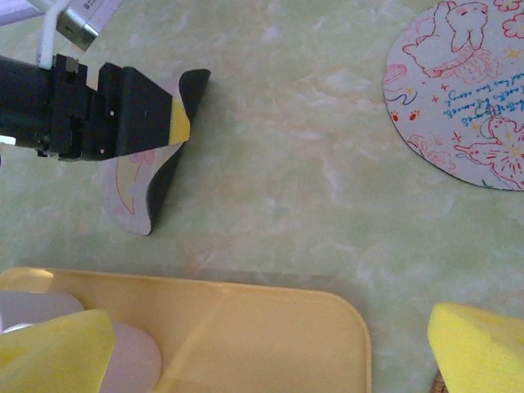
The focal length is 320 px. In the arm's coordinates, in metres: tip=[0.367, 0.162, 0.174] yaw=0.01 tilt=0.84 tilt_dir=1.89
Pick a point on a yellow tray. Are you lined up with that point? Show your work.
Yellow tray: at (228, 337)
Going straight down, the gripper lands at: (338, 316)
Offset right in the image ≈ -0.088 m
Offset up in the image ≈ -0.015 m
Image right, in the arm's axes = (cos(yaw), sin(yaw)) = (cos(0.01), sin(0.01)) = (1.000, 0.010)
Image up, in the arm's axes = (-sin(yaw), cos(yaw)) = (-0.010, 1.000)
Move = offset right * image right + offset up * image up = -0.088 * (1.000, 0.010) + (-0.015) * (-0.010, 1.000) = (-0.088, -0.016) m
New position = tip + move = (0.367, 0.162) + (-0.088, -0.016) = (0.279, 0.146) m
Length of the move = sqrt((-0.088)^2 + (-0.016)^2) = 0.089 m
Lined up (within 0.02 m)? 0.089 >= 0.02, so no
